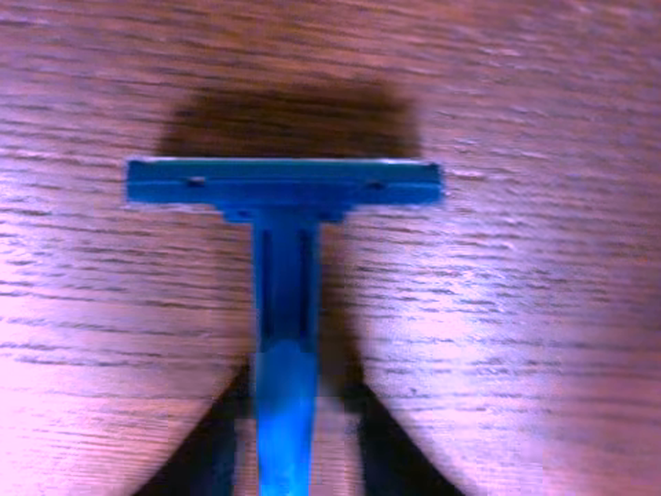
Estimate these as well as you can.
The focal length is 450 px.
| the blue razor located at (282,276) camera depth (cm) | 6.2 |
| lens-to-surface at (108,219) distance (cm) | 6.9 |
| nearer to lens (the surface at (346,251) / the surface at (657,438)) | surface at (346,251) |
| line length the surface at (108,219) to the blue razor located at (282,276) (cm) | 3.1 |
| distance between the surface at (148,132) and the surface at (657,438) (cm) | 13.4 |
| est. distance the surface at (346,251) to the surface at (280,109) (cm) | 2.6 |
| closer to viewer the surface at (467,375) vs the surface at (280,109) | surface at (280,109) |
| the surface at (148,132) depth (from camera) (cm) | 6.2 |
